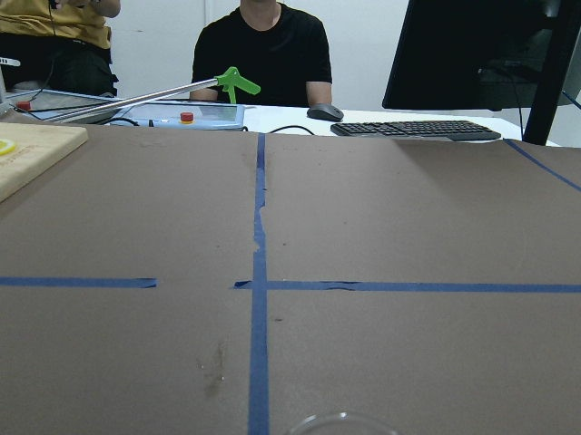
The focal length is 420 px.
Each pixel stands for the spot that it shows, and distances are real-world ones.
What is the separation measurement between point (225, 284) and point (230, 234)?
7.3cm

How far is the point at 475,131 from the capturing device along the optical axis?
110.9 cm

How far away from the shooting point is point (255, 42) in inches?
55.22

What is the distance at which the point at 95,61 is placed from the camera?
4.758 feet

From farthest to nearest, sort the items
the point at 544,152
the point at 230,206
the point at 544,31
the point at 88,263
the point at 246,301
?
1. the point at 544,31
2. the point at 544,152
3. the point at 230,206
4. the point at 88,263
5. the point at 246,301

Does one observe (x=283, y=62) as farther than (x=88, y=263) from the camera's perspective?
Yes

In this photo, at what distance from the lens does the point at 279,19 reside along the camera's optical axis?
141.2 centimetres

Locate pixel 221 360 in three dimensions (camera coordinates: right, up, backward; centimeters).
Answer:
(-3.9, -8.1, -23.5)

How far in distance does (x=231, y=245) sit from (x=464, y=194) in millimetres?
288

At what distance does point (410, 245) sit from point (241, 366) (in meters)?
0.200

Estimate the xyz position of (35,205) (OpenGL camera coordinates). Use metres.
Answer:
(-0.236, 0.010, -0.386)

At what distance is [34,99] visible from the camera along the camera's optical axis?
1044 mm

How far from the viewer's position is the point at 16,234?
0.339m

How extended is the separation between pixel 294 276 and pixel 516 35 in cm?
67.5

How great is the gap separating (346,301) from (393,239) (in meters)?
0.107

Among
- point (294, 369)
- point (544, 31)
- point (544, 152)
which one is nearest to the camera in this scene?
point (294, 369)

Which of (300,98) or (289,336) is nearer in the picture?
(289,336)

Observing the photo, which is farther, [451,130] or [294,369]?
[451,130]

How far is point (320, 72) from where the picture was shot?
1.453m

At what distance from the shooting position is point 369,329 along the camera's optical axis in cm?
26.7

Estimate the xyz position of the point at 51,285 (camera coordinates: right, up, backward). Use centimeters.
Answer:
(-16.2, -4.7, -28.3)

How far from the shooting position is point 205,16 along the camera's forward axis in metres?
2.279

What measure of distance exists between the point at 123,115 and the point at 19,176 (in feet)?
2.030
